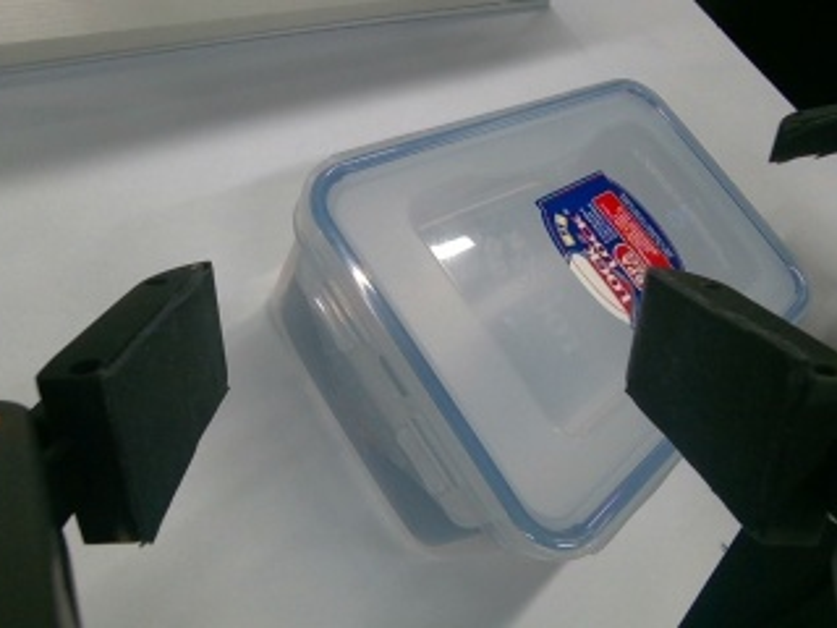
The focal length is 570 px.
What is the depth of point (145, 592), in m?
0.15
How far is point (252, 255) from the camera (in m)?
0.21
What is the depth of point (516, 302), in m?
0.16
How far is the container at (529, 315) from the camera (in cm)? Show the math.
Actual size ~ 12.3 cm
Opposite edges: (388, 142), (666, 473)
Apparent size = sqrt((666 - 388)**2 + (473 - 142)**2) = 432 px
Depth = focal length * actual size / apparent size = 570 * 12.3 / 432 = 16.2 cm
